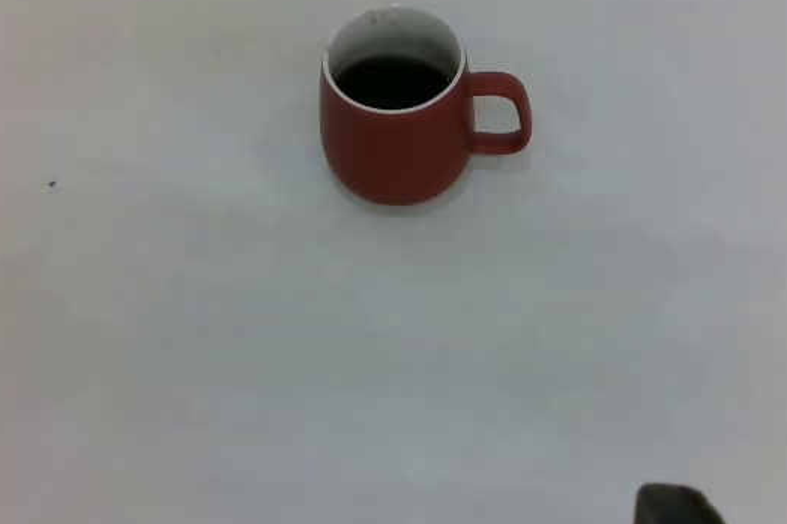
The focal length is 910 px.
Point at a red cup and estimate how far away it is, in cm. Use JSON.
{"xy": [395, 155], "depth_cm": 51.9}
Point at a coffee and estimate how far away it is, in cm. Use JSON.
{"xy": [389, 80], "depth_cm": 56.6}
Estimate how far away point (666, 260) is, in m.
0.558
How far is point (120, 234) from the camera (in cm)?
56.5
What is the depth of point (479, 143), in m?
0.576
